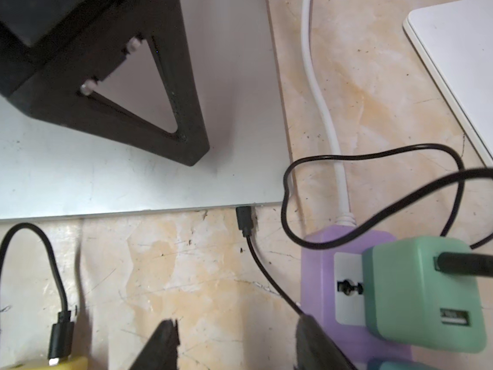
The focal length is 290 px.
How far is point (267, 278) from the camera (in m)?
0.18
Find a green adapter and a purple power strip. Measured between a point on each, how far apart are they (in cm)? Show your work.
Green adapter: at (421, 302), depth ~ 11.3 cm
Purple power strip: at (364, 347), depth ~ 14.5 cm
Gap across the image ~ 3.5 cm
Depth gap = 14.5 - 11.3 = 3.2 cm
Straight-line distance = sqrt(gap across the image**2 + depth gap**2) = sqrt(3.5**2 + 3.2**2) = 4.7 cm
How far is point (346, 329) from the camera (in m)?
0.15
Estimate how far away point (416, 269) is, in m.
0.12
